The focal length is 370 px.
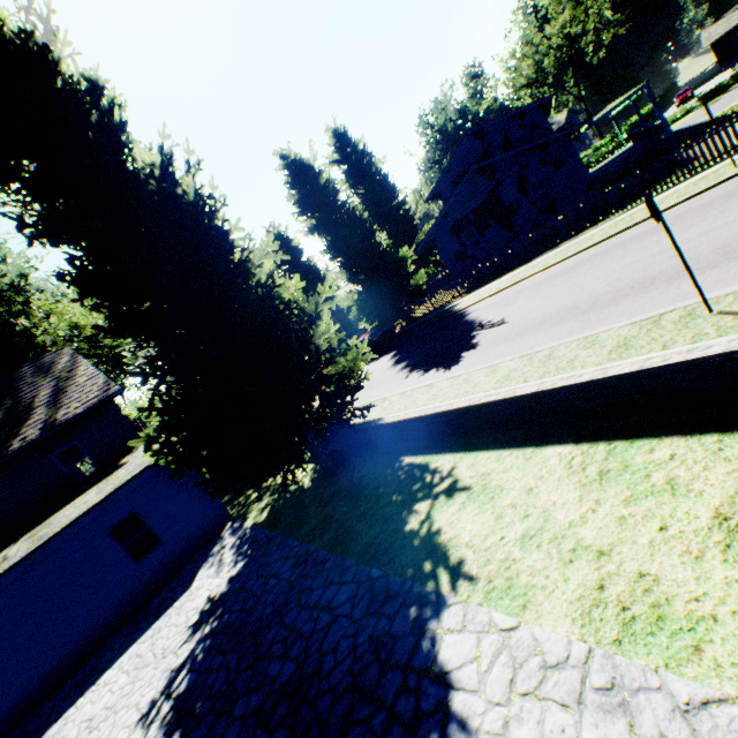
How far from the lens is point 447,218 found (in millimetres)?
26453

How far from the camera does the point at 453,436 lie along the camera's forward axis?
820 centimetres

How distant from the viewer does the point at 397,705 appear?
395cm

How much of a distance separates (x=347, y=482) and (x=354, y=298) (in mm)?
21600

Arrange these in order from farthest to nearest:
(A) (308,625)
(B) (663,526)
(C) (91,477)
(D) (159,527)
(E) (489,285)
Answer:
1. (E) (489,285)
2. (C) (91,477)
3. (D) (159,527)
4. (A) (308,625)
5. (B) (663,526)

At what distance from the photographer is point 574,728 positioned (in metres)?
2.91

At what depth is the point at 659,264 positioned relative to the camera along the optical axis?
9.54 metres

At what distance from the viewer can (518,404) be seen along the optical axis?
21.8 ft

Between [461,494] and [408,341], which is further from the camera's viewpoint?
[408,341]

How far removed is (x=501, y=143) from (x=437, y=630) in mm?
36704

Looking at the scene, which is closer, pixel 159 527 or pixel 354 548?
pixel 354 548

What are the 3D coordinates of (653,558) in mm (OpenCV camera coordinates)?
(2789, 1861, 3621)

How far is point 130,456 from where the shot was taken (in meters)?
15.4

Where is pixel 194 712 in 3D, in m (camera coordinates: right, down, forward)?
(-2.78, 5.46, 5.87)

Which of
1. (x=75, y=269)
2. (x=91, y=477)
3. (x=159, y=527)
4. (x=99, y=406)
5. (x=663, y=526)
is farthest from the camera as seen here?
(x=99, y=406)

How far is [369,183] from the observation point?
50.2 metres

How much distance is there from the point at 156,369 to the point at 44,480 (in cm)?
1066

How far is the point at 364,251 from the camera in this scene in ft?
90.7

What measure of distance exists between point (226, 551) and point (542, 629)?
10061 millimetres

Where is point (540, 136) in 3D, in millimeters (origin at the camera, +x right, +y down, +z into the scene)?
(14074, -19097, 30328)

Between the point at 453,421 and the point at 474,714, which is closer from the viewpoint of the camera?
the point at 474,714

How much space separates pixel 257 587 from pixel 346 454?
443 cm

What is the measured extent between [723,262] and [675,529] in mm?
6941
